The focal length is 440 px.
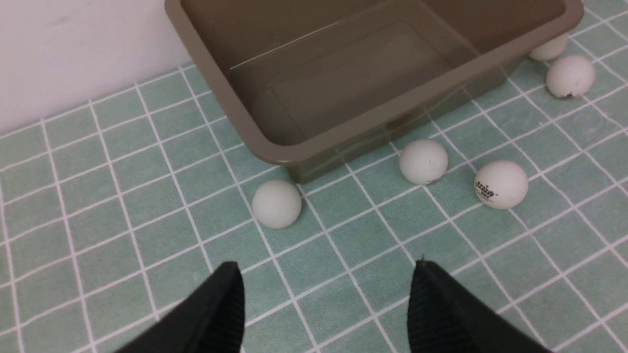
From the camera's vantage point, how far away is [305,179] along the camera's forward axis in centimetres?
37.8

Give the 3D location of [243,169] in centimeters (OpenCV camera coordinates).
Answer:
(-6.6, -1.1, 40.0)

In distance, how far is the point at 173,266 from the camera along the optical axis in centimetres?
35.1

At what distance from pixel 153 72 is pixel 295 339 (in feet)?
1.029

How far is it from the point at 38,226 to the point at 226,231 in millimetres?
160

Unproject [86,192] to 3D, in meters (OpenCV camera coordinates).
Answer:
(-0.201, 0.009, 0.392)

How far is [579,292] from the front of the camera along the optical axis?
13.00 inches

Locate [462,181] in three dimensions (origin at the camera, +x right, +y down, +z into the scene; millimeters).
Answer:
(127, -1, 385)

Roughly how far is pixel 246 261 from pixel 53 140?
0.233 m

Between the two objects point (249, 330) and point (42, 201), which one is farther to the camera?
point (42, 201)

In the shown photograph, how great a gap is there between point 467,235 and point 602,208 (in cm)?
11.7

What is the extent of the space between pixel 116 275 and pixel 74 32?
0.222 metres

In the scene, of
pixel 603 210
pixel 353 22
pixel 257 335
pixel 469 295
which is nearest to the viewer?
pixel 469 295

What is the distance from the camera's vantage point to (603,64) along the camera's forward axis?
0.454m

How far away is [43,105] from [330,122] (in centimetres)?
28.4

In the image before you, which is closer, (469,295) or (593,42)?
(469,295)

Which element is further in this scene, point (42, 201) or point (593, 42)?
point (593, 42)

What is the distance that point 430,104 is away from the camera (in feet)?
1.211

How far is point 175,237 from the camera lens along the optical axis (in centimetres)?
36.6

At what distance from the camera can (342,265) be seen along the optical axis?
1.139 feet

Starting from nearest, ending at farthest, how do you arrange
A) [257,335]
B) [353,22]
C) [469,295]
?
[469,295]
[257,335]
[353,22]

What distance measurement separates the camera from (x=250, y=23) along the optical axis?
44.5cm

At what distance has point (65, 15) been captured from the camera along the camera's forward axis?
38.4 cm
